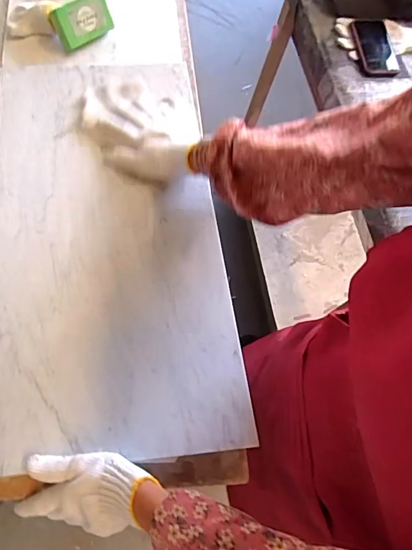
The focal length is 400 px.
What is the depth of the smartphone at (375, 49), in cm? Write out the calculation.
Edge pixels: (369, 20), (380, 77)
Actual size across the view ≈ 12.1 cm
Size in the image = √((380 − 369)² + (77 − 20)²) = 58 px
Depth = focal length × actual size / size in the image = 400 × 12.1 / 58 = 83.4 cm
